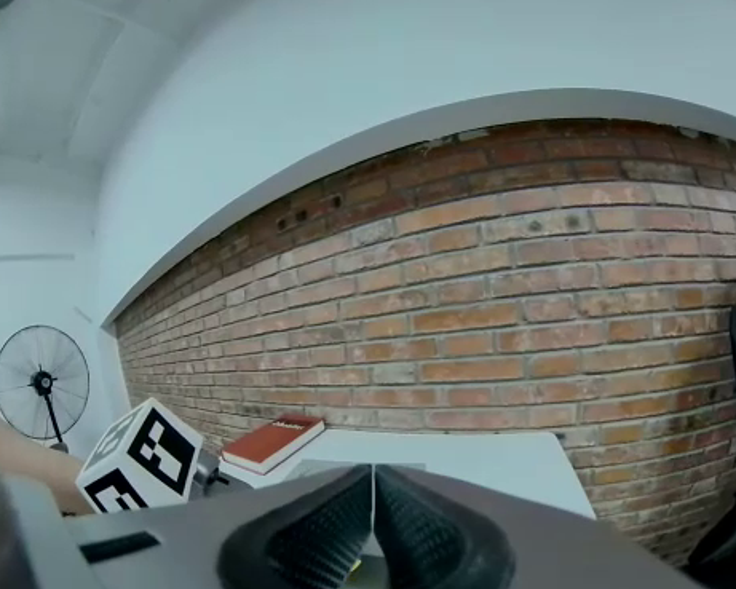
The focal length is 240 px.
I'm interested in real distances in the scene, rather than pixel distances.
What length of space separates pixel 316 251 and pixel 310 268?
0.050 metres

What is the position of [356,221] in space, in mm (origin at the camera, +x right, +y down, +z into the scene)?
(-28, -181, 596)

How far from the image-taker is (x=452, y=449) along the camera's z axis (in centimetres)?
41.7

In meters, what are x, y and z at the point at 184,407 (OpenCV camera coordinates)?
(-0.956, 0.541, 0.986)

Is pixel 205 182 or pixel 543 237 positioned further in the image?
pixel 205 182

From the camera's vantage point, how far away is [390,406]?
541mm

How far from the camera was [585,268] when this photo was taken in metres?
0.384

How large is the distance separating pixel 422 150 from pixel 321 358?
0.573 metres

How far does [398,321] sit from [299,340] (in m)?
0.296

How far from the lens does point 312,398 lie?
2.093 ft

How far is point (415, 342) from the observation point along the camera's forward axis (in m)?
0.524

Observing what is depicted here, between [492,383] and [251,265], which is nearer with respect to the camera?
[492,383]

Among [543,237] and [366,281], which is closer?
[543,237]

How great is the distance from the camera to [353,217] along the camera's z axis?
1.969ft

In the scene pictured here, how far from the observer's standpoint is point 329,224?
24.74 inches

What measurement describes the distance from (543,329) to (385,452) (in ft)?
1.399

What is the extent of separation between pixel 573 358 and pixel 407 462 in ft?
1.325

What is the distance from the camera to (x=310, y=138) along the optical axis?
1.622 feet

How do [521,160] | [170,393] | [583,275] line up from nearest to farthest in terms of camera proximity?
1. [583,275]
2. [521,160]
3. [170,393]

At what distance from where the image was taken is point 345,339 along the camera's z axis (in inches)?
23.55

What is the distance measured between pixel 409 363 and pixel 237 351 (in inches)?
24.04

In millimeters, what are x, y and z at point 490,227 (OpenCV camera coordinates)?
(251, -145, 468)

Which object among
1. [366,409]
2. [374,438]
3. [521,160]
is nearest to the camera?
[521,160]
